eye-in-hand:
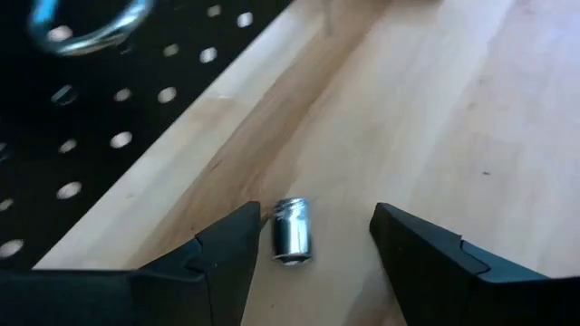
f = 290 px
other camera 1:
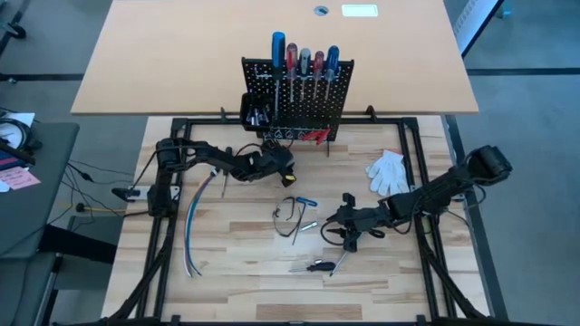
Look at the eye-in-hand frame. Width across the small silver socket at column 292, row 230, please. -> Roughly 0.013 meters.
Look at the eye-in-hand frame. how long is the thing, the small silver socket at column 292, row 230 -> Roughly 0.023 meters.
